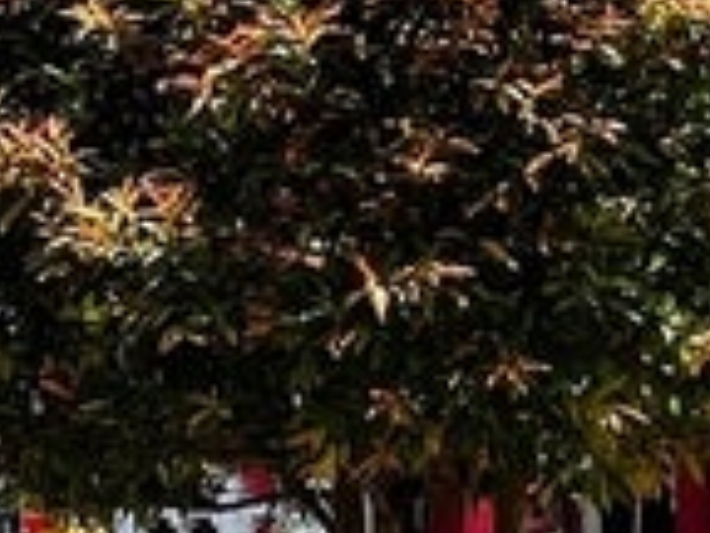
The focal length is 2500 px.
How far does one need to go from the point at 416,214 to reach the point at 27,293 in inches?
25.8

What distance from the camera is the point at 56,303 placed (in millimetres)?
3971

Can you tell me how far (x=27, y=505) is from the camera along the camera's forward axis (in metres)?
4.33

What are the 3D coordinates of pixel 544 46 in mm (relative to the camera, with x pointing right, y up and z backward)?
(289, 339, -3920)

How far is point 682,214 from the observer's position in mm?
4016

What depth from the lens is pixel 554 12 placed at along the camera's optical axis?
390cm

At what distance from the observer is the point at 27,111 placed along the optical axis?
13.3 feet

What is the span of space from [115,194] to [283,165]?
0.26 meters

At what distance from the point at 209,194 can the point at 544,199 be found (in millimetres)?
515

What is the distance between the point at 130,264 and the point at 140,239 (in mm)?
45

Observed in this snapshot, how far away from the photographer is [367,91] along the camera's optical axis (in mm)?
3899

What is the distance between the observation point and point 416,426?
3.85 m

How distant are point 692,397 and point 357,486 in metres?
0.63

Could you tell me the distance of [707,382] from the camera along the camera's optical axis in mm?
4118

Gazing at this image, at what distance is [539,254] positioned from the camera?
3.89 m

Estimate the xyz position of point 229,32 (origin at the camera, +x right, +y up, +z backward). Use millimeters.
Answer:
(-197, 365, -3903)

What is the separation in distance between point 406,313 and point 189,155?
1.40 ft

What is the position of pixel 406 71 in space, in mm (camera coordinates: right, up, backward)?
(77, 300, -3885)
